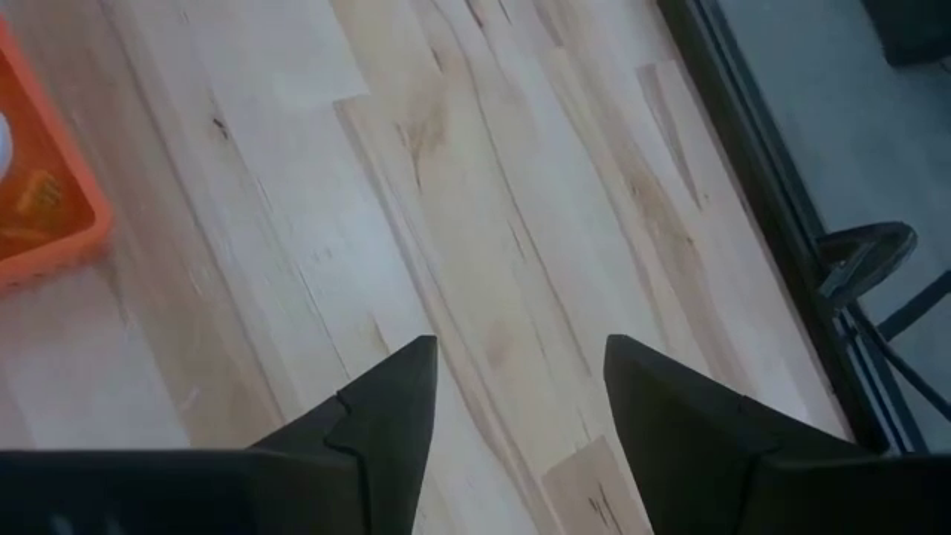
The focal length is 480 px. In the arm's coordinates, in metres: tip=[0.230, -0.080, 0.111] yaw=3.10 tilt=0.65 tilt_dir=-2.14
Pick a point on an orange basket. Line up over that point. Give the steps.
Orange basket: at (54, 207)
Spot straight below the gripper: (401, 356)
Gap right in the picture ~ -0.122 m
Gap up in the picture ~ 0.044 m
Picture right, in the arm's axes = (cos(yaw), sin(yaw)) = (cos(3.10), sin(3.10)) = (-0.999, 0.042)
Picture up, in the arm's axes = (-sin(yaw), cos(yaw)) = (-0.042, -0.999)
Move = gap right * picture right + gap up * picture up = -0.122 * (-0.999, 0.042) + 0.044 * (-0.042, -0.999) = (0.120, -0.049) m
Goal = tip + move = (0.230, -0.080) + (0.120, -0.049) = (0.350, -0.129) m
Distance to move = sqrt(0.120**2 + (-0.049)**2) = 0.130 m
Lined up before the move (within 0.02 m)? 0.130 >= 0.02, so no
